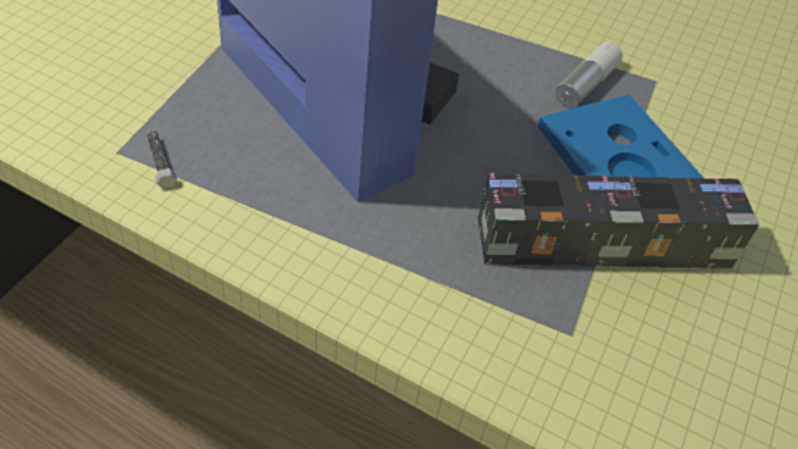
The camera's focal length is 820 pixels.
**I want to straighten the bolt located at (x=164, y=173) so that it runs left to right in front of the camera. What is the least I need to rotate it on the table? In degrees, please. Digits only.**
67

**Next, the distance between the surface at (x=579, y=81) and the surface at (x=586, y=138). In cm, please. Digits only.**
5.3

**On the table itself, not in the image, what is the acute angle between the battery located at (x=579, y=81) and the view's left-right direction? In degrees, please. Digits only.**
52

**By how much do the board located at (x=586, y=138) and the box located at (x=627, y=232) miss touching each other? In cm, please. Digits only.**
0.5

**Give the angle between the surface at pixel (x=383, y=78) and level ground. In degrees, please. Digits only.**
90

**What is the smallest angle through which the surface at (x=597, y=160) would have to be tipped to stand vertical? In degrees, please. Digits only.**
90

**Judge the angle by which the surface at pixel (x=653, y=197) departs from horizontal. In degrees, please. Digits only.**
0

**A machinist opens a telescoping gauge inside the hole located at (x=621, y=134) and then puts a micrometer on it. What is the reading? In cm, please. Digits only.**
2.1

